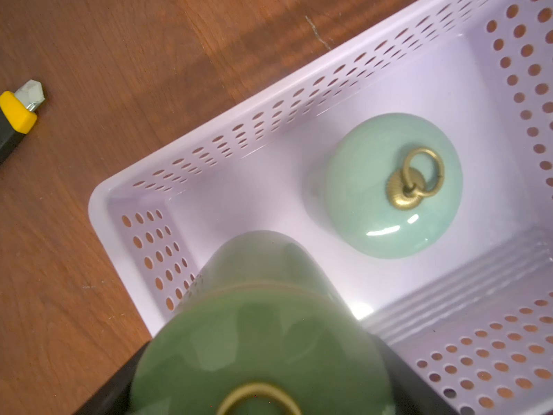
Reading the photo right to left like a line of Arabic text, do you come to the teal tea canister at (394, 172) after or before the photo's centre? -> before
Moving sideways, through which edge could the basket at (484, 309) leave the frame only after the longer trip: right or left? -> left
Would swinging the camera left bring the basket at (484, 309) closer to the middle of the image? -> no
